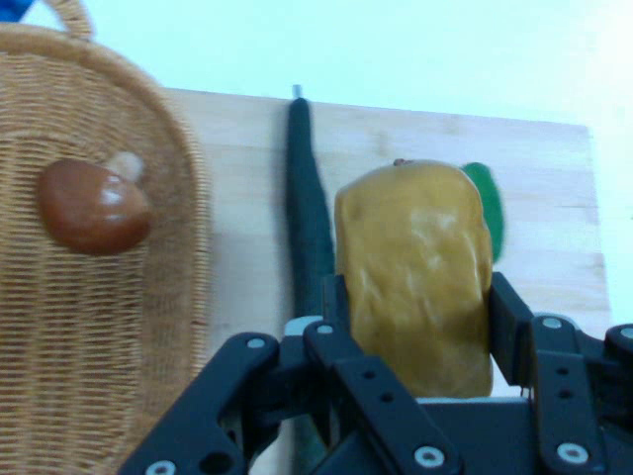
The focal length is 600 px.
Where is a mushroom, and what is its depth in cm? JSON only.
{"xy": [94, 207], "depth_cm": 37.9}
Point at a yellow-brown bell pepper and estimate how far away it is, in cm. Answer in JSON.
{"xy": [415, 268], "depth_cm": 17.5}
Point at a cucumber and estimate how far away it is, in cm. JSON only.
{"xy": [309, 233], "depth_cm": 43.9}
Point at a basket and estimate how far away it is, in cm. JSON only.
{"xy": [100, 376], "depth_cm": 40.6}
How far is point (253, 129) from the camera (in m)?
0.49
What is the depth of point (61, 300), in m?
0.42
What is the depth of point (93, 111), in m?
0.44
